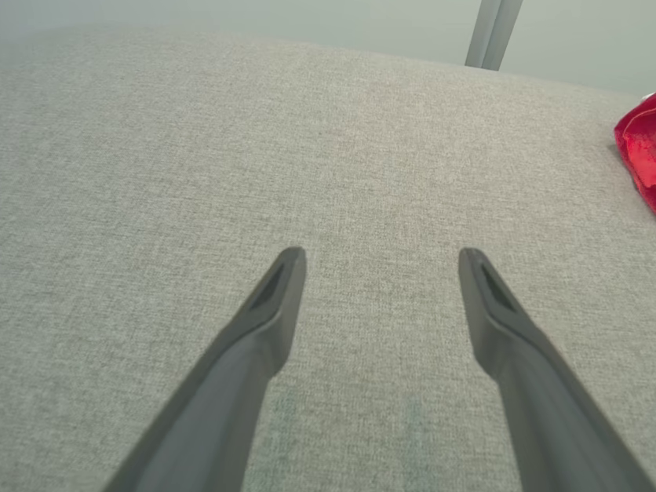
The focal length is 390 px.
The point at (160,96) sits 266 mm from the camera.
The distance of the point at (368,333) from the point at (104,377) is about 97 mm.
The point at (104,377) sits 143 mm from the camera.
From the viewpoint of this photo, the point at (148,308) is 159 mm away.
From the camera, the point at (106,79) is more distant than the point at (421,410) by 145 mm.
